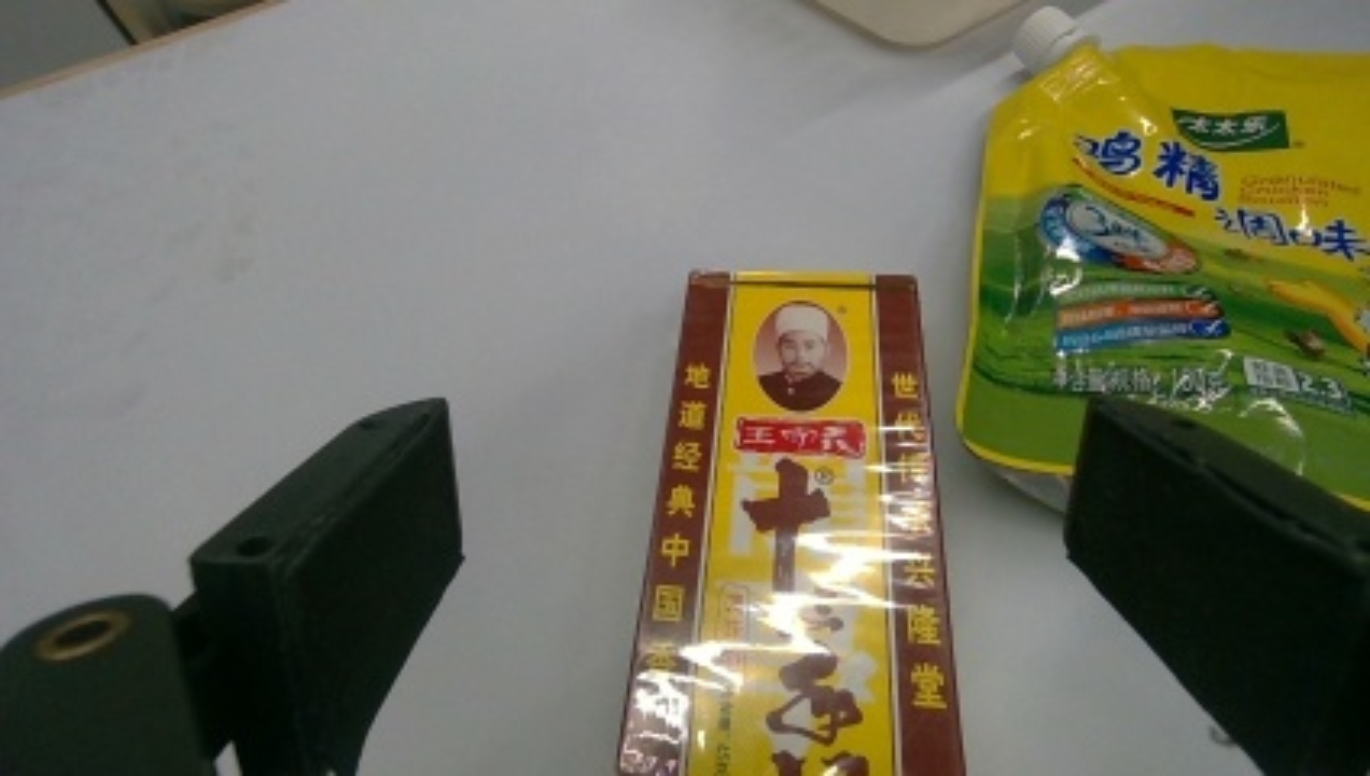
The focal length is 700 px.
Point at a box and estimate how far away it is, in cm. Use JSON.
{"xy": [793, 683], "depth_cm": 12.4}
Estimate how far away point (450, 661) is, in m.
0.153
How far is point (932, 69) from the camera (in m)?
0.270
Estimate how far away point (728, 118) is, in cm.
26.2
